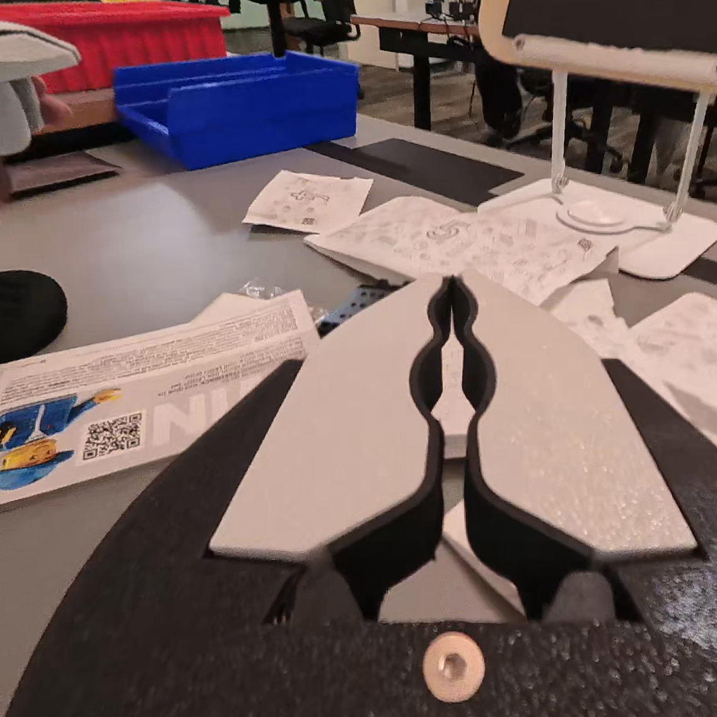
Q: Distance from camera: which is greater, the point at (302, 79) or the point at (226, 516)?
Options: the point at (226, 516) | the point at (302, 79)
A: the point at (302, 79)
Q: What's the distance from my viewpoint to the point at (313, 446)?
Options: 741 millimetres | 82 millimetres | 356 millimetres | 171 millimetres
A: 82 millimetres
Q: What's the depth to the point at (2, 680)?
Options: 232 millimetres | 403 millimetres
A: 232 millimetres
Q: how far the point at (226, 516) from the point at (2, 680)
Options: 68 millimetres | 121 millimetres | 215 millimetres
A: 215 millimetres
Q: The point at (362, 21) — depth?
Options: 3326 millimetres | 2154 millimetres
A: 2154 millimetres
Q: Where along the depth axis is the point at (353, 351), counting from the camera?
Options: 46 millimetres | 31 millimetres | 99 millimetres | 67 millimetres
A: 99 millimetres
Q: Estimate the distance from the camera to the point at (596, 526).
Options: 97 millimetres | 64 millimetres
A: 64 millimetres
